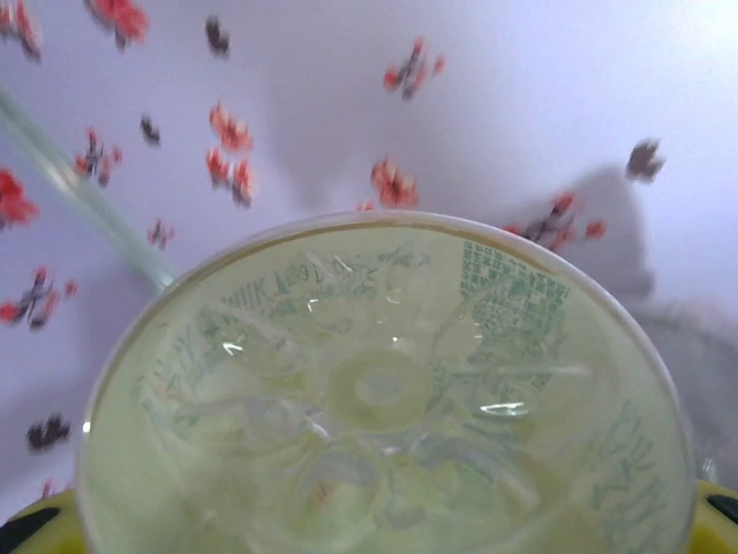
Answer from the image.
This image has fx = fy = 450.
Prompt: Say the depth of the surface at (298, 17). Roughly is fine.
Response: 49 cm

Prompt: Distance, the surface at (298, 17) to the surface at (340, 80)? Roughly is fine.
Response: 8 cm

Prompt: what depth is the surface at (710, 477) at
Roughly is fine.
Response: 33 cm

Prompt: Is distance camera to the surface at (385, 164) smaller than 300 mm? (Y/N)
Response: N

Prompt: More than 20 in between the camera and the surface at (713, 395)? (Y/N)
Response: N

